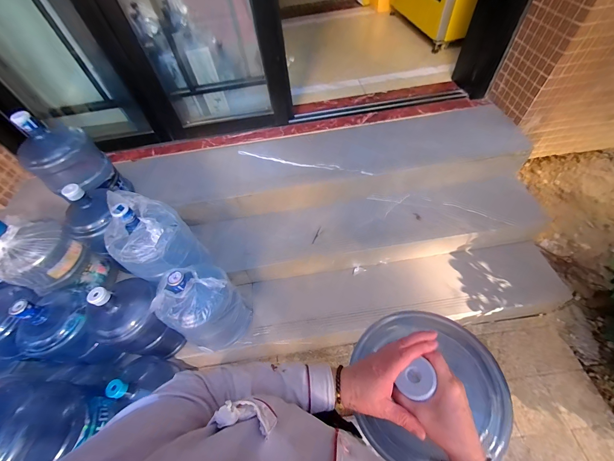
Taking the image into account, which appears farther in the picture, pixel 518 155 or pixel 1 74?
pixel 1 74

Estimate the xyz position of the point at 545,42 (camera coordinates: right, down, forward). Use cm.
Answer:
(106.0, -83.4, 118.9)

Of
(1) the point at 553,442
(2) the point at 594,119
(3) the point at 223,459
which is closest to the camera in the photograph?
(3) the point at 223,459

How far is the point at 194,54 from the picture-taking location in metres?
1.43

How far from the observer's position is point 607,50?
111.3 centimetres

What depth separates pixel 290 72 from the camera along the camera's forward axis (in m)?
2.55

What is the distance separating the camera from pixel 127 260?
3.186ft

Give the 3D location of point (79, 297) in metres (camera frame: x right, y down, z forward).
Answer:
(-0.980, 0.288, 1.152)

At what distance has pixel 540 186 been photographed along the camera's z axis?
5.353 ft

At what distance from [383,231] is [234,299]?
80.5 cm

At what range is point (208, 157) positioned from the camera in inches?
61.41

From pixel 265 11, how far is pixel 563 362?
2.09 meters

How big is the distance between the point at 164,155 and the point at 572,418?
2351 millimetres

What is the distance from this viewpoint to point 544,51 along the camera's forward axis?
3.947 feet

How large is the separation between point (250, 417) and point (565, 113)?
188.9 centimetres

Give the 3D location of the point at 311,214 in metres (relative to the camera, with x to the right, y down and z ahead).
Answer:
(0.024, -0.087, 1.417)

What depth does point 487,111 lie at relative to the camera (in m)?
1.48

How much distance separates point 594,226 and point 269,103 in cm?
192.5

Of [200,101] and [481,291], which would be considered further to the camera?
[200,101]

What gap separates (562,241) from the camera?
1.48 meters

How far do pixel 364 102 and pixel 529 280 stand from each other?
4.311ft

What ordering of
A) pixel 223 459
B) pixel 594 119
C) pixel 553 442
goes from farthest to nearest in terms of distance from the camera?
1. pixel 594 119
2. pixel 553 442
3. pixel 223 459

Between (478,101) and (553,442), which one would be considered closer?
(553,442)
